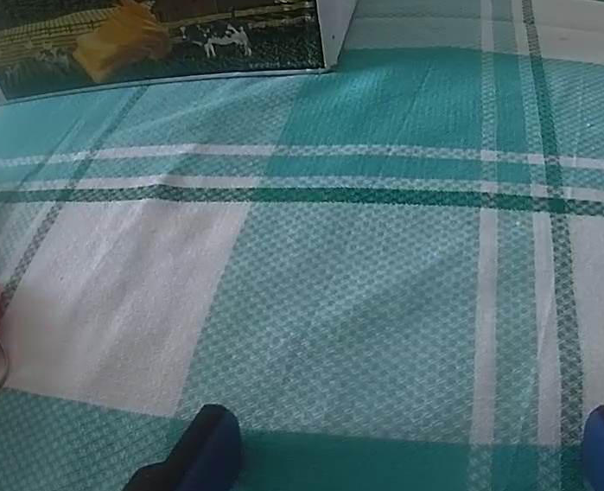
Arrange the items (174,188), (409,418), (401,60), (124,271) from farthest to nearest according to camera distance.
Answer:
(401,60) > (174,188) > (124,271) > (409,418)

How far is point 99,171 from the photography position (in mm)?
201

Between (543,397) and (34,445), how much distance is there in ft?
0.447

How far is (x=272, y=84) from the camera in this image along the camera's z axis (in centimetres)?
21.9

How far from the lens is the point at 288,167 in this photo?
183mm

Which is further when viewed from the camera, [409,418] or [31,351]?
[31,351]

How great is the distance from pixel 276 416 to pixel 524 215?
9.4 cm

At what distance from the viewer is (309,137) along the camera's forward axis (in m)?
0.192

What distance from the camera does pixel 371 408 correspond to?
0.121 meters

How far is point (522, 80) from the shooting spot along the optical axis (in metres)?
0.199

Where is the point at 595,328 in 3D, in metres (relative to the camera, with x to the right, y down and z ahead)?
(0.076, 0.022, 0.123)

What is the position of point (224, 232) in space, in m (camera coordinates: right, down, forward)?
(-0.025, -0.004, 0.167)

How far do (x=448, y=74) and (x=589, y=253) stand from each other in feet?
0.341

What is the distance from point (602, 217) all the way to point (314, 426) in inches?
4.26

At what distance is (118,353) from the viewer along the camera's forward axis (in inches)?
5.64

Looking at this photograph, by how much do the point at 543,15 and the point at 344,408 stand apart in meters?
0.226

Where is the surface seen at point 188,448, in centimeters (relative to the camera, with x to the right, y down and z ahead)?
(-2.3, 3.9, 9.7)

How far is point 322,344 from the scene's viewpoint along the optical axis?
13.5 centimetres

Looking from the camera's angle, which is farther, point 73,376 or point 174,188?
point 174,188

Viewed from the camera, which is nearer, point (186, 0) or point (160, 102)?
point (186, 0)

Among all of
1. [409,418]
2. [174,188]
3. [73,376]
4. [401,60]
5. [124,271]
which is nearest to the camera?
[409,418]

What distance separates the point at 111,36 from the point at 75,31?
20mm

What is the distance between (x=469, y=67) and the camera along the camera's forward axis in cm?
20.9
